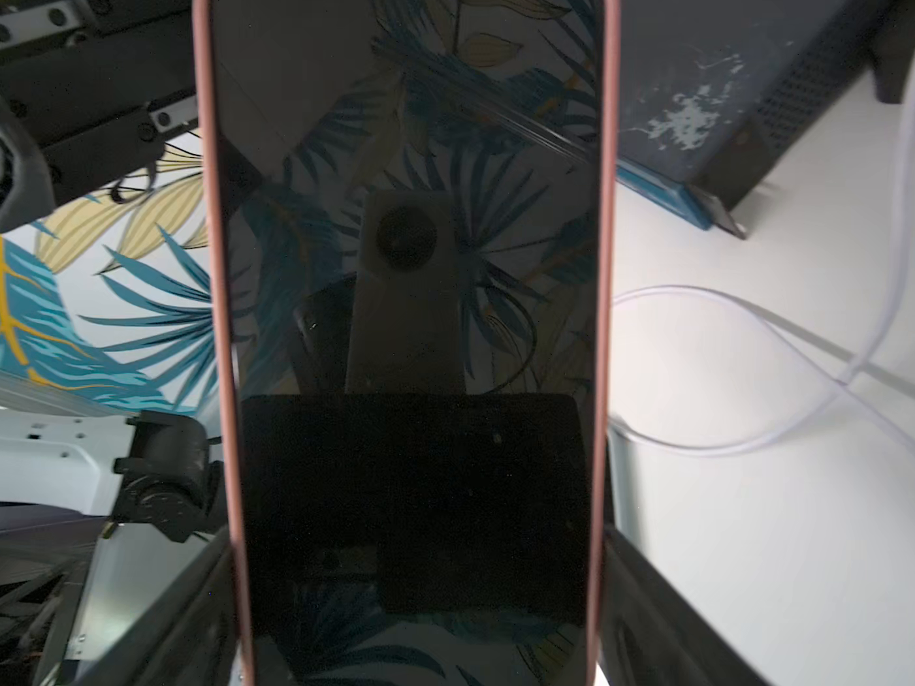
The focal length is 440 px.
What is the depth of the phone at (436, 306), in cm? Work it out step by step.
Physical span ≈ 7.3 cm
Endpoints: (213, 306), (607, 306)
Span in pixels = 607 - 213 = 394 px
Depth = focal length * physical span / span in pixels = 440 * 7.3 / 394 = 8.2 cm
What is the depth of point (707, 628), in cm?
6.6
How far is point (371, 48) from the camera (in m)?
0.075
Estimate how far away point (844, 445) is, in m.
0.178
